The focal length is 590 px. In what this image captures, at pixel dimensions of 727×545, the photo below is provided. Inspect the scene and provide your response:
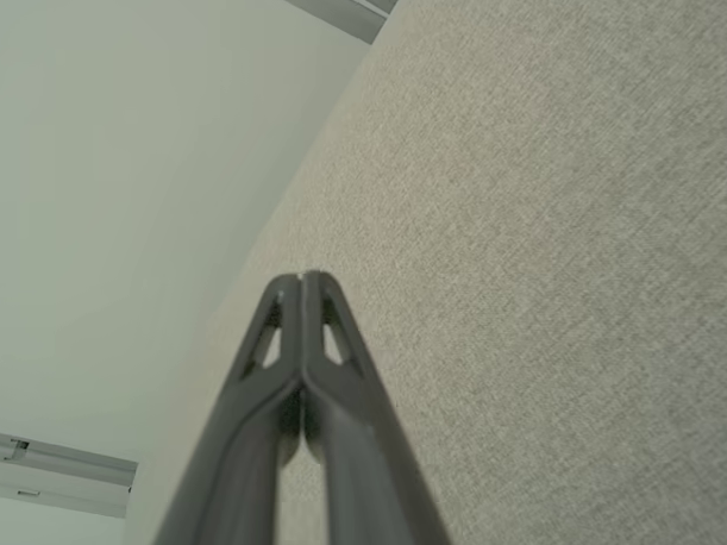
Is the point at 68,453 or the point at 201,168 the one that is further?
the point at 68,453

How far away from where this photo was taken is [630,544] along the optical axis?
0.551 feet

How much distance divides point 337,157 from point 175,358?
746mm

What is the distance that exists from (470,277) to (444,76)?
122 mm

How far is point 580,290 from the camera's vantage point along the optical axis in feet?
0.649

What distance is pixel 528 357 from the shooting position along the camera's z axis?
0.208 metres

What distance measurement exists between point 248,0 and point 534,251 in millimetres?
603

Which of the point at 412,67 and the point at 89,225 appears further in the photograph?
the point at 89,225

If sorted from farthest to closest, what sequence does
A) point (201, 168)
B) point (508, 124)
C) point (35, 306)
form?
1. point (35, 306)
2. point (201, 168)
3. point (508, 124)

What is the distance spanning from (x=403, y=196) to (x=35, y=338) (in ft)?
2.928

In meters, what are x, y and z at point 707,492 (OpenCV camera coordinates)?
(0.083, 0.053, 0.156)

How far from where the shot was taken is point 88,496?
3.536ft

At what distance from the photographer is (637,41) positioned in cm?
20.5

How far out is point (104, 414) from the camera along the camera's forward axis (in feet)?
3.601

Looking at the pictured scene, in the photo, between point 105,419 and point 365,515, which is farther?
point 105,419

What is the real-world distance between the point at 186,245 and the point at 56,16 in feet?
1.217

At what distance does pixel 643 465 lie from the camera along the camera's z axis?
0.557 ft

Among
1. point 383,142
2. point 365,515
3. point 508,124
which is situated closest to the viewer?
point 365,515

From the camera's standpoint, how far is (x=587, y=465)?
0.182 meters

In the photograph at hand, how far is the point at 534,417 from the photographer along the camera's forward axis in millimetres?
200

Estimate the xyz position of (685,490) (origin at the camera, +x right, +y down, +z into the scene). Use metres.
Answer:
(0.080, 0.054, 0.160)

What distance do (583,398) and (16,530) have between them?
1.093 m

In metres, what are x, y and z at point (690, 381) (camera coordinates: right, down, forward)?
(0.083, 0.028, 0.165)
